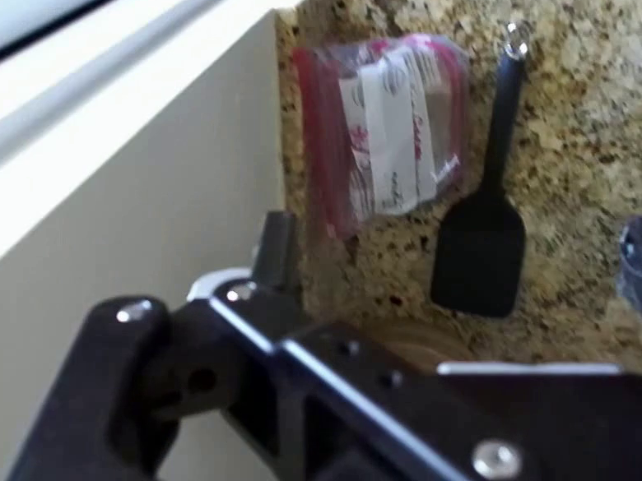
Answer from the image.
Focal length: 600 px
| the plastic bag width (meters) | 0.160 |
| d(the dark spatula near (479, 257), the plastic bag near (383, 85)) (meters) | 0.259 |
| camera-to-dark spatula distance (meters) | 0.686 |
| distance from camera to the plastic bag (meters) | 0.528 |
